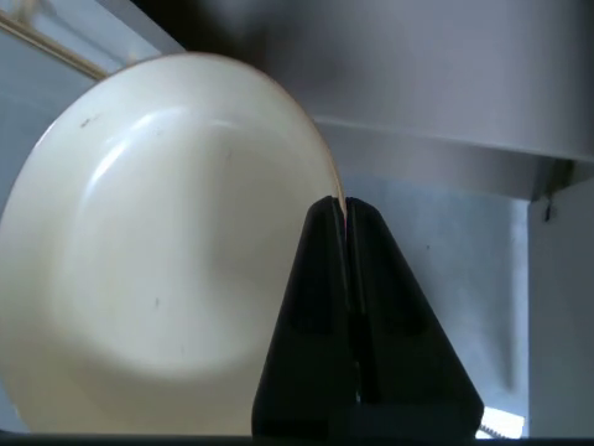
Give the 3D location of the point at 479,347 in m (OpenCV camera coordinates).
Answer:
(0.380, 0.260, 0.826)

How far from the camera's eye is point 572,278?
1.693ft

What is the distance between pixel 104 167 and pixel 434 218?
71.9 centimetres

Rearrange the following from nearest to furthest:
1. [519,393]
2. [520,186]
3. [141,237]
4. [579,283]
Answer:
[141,237] < [579,283] < [520,186] < [519,393]

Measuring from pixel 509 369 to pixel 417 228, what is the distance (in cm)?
34.2

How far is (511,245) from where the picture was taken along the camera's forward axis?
0.813 meters

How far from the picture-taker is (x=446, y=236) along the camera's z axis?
2.792 feet

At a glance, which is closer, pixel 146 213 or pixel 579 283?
pixel 146 213

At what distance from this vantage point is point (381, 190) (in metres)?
0.887

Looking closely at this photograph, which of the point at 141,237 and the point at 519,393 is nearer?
the point at 141,237

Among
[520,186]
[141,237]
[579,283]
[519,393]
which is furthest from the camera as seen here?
[519,393]

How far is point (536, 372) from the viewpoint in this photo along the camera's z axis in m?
0.626

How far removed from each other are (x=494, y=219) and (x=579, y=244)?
0.339 meters

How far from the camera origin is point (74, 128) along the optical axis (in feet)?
0.851

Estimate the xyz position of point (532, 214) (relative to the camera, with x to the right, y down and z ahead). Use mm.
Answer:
(396, -14, 660)

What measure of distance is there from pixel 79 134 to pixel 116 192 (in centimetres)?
4.3

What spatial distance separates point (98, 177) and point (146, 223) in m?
0.050

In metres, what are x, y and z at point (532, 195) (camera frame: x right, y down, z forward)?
(0.376, -0.045, 0.627)

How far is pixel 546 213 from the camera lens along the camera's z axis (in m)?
0.601

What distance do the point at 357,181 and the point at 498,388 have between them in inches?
20.44

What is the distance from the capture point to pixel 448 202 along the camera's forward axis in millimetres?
851

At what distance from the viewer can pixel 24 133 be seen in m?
0.686

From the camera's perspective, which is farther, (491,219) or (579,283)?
(491,219)
